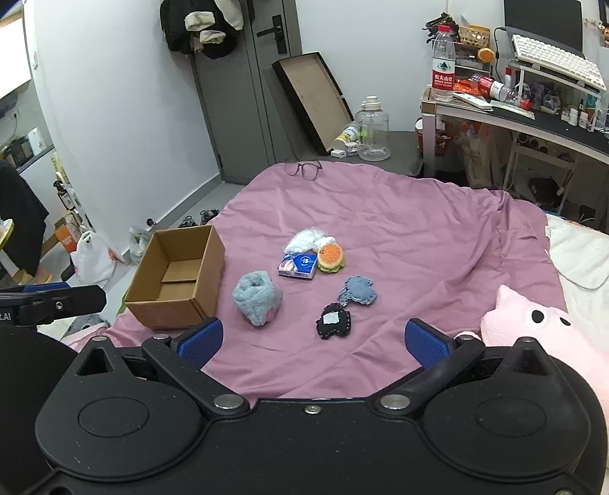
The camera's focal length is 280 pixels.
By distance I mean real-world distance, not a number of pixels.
<question>Could you work out the distance between point (164,54) and point (190,273)?</question>
<answer>About 1.5 meters.</answer>
<question>What's the depth to point (193,85)?</question>
<answer>About 1.5 meters.</answer>
<question>How far does point (338,322) lie from the point of view of this shot?</question>
<answer>About 0.4 meters.</answer>
<question>Does point (267,157) lie beyond 1.2 meters of the camera?</question>
<answer>Yes.</answer>
